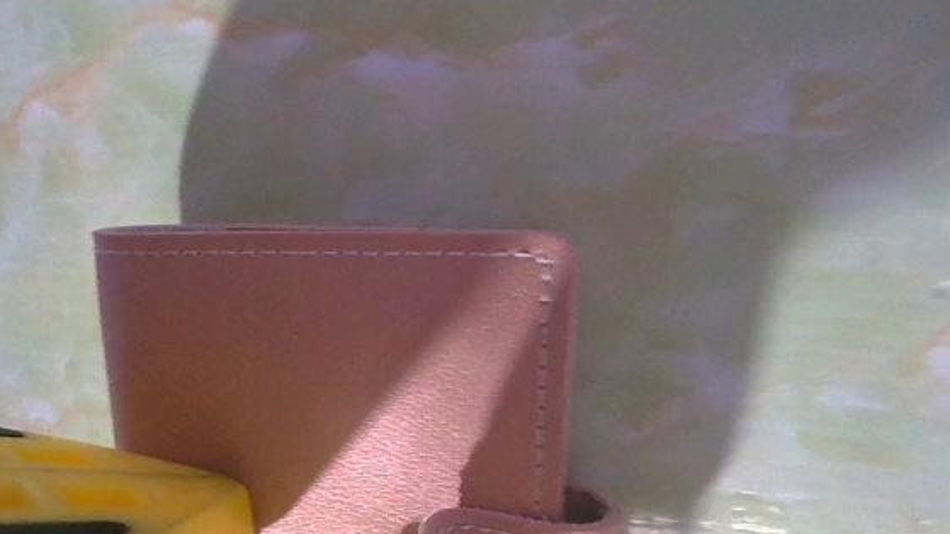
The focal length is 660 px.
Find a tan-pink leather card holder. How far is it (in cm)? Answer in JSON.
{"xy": [369, 374], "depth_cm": 9.6}
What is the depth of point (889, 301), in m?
0.093
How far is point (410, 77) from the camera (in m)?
0.102
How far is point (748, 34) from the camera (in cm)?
9.0
